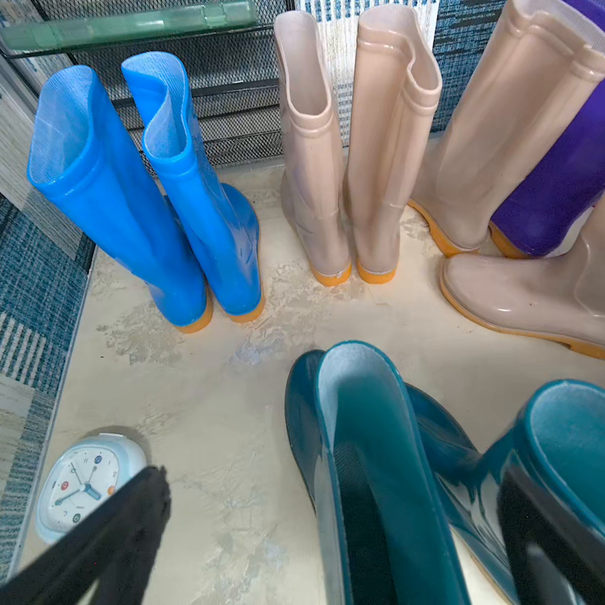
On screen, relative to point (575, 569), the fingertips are higher.
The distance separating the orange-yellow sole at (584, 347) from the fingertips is 44.0 cm.
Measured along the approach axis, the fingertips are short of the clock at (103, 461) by 19.1 cm.
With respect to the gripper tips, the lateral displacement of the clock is 25.2 cm to the left.
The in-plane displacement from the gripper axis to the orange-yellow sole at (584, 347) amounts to 30.6 cm to the right and 15.3 cm down.
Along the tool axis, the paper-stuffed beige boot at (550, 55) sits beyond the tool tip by 32.3 cm.
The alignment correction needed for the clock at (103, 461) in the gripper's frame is 25.2 cm to the left and 23.2 cm down.
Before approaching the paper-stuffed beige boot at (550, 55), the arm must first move 20.8 cm to the right and 13.3 cm up.
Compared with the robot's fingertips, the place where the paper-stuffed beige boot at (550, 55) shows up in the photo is higher.
